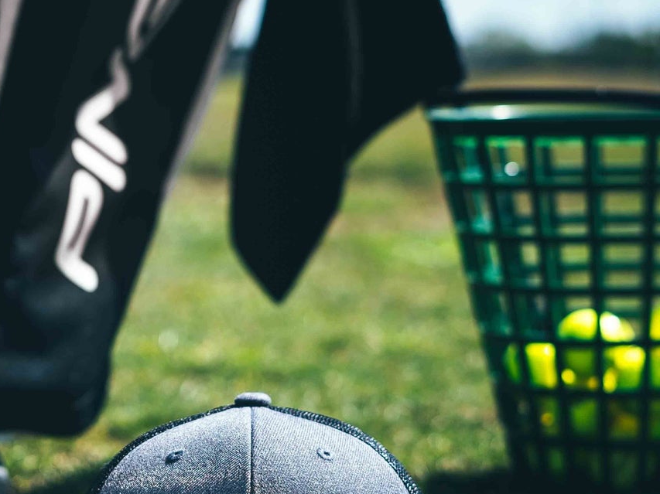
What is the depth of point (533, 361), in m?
2.447
